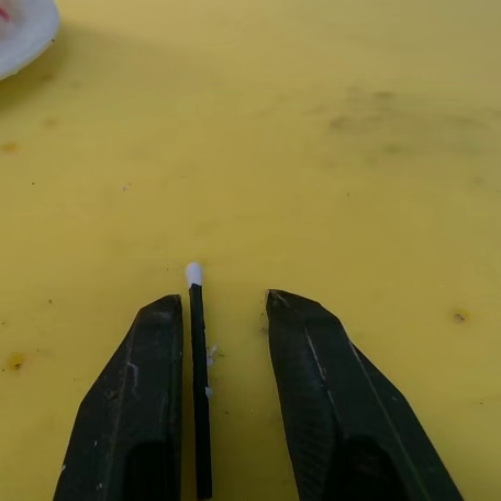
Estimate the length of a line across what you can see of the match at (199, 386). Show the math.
Real size ≈ 5.4 cm
Edges: (194, 261), (205, 499)
Size in the image = √((205 - 194)² + (499 - 261)²) = 238 px
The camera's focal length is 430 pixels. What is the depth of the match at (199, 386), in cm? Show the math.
Depth = focal length × real size / size in the image = 430 × 5.4 / 238 = 9.8 cm
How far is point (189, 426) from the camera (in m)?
0.09
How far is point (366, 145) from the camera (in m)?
0.15
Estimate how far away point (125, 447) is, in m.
0.06
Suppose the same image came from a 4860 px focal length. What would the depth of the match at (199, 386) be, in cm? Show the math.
Depth = focal length × real size / size in the image = 4860 × 5.4 / 238 = 110.3 cm
